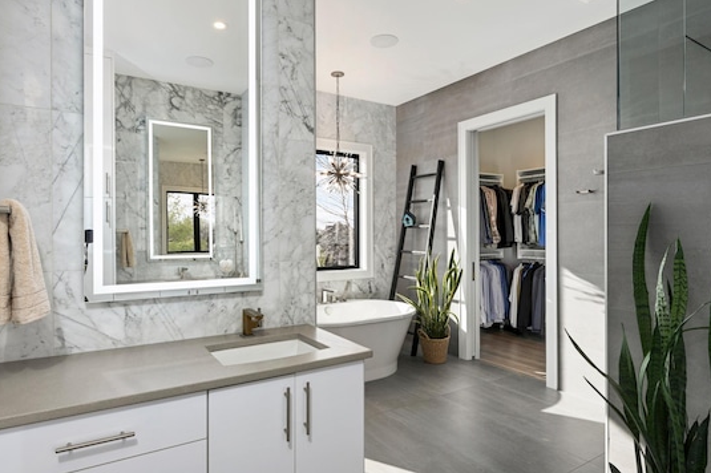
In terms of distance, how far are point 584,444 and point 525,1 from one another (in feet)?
9.32

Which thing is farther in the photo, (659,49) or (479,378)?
(479,378)

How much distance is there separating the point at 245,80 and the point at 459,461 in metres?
2.35

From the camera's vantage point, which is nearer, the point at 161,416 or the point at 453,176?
the point at 161,416

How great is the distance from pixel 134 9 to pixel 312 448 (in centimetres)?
185

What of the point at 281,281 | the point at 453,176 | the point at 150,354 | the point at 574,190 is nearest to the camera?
the point at 150,354

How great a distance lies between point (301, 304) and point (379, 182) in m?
3.13

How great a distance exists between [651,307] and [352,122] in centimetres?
370

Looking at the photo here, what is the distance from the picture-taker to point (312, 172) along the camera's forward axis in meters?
2.19

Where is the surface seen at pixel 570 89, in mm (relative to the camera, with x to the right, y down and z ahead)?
(1677, -1146, 3420)

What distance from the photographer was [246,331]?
1.89m

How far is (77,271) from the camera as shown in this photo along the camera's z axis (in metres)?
1.63

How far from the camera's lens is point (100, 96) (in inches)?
65.3

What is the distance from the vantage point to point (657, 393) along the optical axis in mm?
1308

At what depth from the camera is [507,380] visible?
3810mm

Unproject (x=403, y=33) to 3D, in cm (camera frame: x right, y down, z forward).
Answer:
(37, -156, 334)

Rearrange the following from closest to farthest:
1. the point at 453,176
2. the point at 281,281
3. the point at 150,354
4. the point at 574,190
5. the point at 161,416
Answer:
the point at 161,416, the point at 150,354, the point at 281,281, the point at 574,190, the point at 453,176

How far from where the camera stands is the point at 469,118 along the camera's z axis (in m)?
4.25

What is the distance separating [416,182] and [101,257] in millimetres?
3727

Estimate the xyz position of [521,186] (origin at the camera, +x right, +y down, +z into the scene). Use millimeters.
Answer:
(1976, -595, 5213)

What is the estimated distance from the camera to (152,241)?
179 cm

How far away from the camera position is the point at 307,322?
216cm

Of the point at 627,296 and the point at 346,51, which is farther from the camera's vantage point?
the point at 346,51
